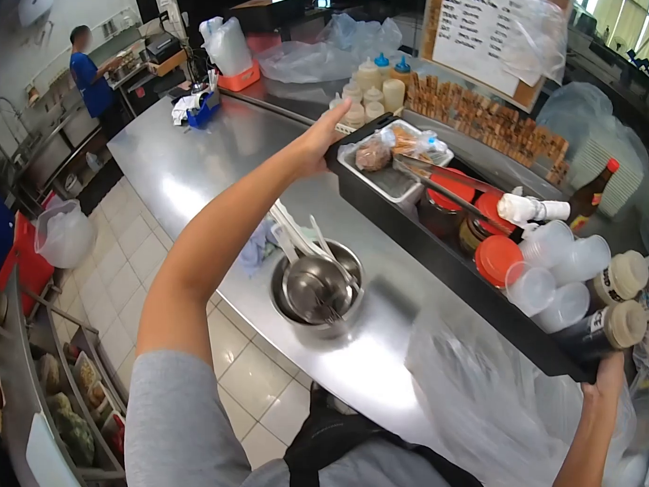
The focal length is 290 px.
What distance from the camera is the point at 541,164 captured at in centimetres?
54.0

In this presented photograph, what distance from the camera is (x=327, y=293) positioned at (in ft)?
1.88

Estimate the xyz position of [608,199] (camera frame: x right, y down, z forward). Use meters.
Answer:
(0.905, -0.151, 0.583)

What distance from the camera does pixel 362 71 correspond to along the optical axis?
2.331 feet

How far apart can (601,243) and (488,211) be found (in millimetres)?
159

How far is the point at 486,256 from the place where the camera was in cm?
30.0

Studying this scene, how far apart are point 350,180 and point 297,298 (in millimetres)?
265

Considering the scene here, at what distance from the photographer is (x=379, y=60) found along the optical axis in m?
0.72

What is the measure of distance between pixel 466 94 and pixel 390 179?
16.47 inches

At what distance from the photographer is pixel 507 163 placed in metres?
0.63

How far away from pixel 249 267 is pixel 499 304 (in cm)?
54.6

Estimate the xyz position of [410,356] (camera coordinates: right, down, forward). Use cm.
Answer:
(16.3, 22.2, 51.6)

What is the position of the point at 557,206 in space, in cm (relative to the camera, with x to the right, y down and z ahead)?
(31.7, -5.3, 30.0)

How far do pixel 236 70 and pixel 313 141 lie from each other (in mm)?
1034

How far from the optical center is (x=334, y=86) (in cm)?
118.2

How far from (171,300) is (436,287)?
46.1 centimetres

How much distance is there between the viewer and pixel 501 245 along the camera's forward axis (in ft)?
1.00

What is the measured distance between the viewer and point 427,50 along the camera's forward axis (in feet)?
1.85
